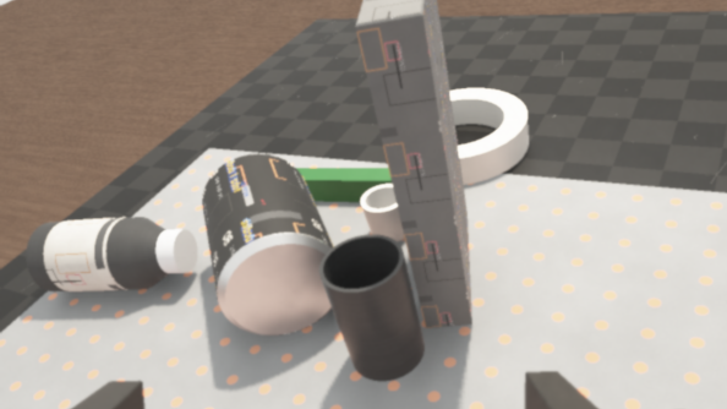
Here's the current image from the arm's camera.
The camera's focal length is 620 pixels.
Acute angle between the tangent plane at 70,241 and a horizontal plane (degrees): 27 deg
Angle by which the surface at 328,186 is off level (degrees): 88 deg
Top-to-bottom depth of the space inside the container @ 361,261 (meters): 0.062 m
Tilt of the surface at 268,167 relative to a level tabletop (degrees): 27 deg
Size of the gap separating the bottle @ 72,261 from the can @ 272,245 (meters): 0.014 m
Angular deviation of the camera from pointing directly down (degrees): 56 deg
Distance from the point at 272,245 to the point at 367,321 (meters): 0.071 m
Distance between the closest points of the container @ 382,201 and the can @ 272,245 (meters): 0.030 m
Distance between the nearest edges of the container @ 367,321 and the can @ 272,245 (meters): 0.019 m
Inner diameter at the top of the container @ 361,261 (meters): 0.040 m
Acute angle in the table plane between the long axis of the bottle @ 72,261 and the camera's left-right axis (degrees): 12 deg
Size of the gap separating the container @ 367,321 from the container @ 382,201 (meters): 0.075 m
